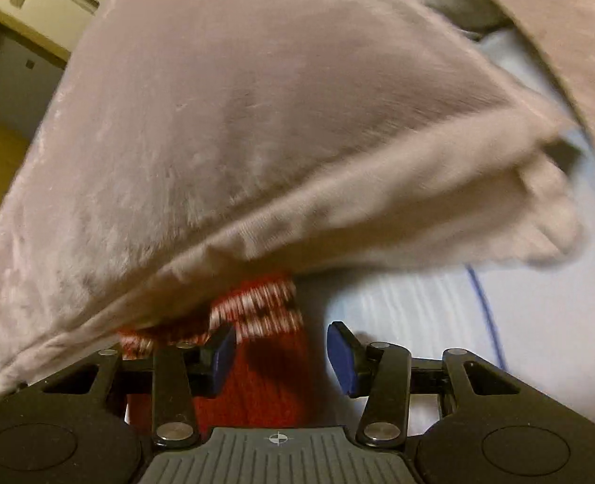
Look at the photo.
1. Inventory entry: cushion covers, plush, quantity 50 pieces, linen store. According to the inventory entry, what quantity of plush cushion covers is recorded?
The recorded quantity is 50 pieces.
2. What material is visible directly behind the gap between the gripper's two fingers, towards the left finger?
Red knitted fabric
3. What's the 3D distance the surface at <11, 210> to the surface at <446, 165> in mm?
363 mm
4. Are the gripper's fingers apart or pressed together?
Apart
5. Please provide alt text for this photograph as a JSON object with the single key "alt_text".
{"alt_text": "A robotic gripper faces red knitted fabric with white stripes, partly covered by a plush pinkish-beige cushion on a pale surface."}
